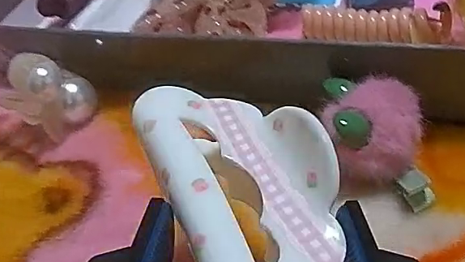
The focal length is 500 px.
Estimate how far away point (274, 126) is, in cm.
12.3
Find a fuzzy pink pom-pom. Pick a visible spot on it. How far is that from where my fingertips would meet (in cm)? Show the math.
Where the fingertips would meet: at (257, 228), depth ~ 12.9 cm
Fuzzy pink pom-pom: at (386, 101), depth ~ 17.4 cm
Ahead = object depth - fingertip depth = 17.4 - 12.9 = 4.5 cm
Right of the fingertips ~ 4.7 cm
Down from the fingertips ~ -3.3 cm
Distance = sqrt(ahead**2 + right**2 + down**2) = sqrt(4.5**2 + 4.7**2 + (-3.3)**2) = 7.3 cm
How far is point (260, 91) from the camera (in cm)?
21.4
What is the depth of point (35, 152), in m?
0.224
